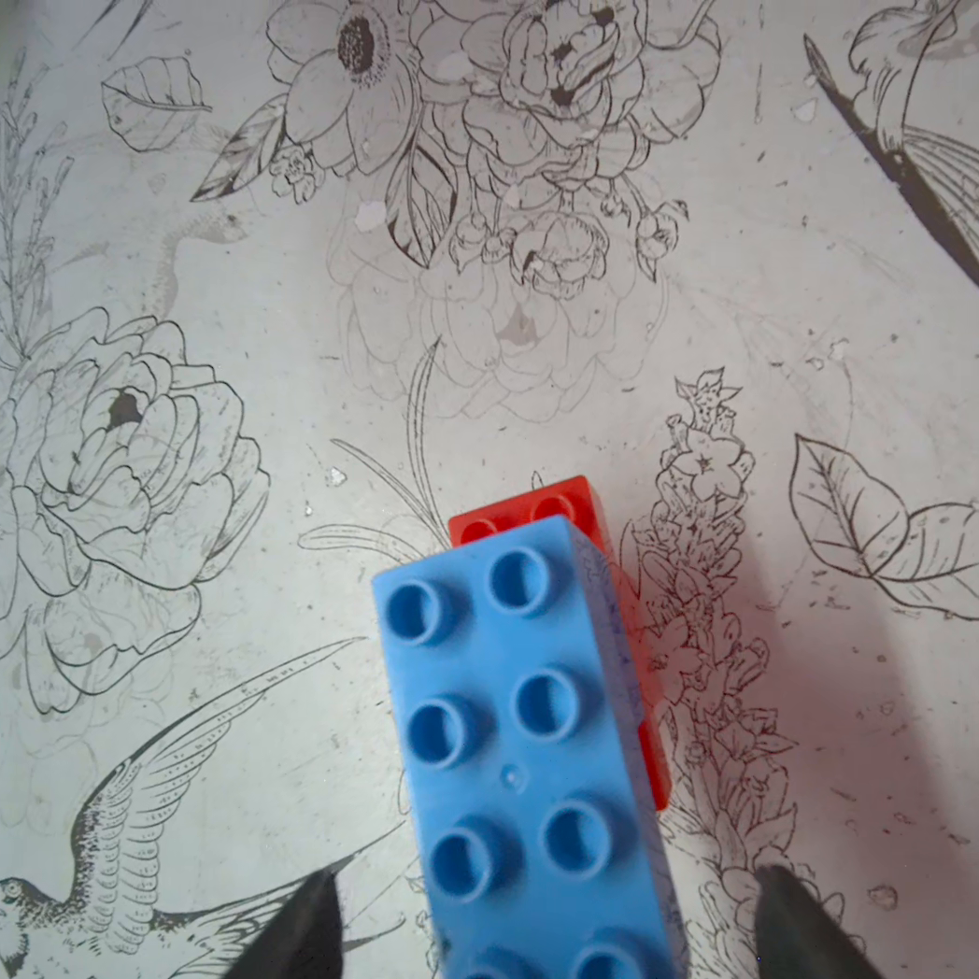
**Question:** how much to nudge the hand left or right for the top blue brick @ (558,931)
[cm] Return JSON. Positive means left.
**Answer:** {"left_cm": -0.1}

**Question:** How much distance separates the camera from the top blue brick? [cm] Return JSON.
**Answer:** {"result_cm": 8.2}

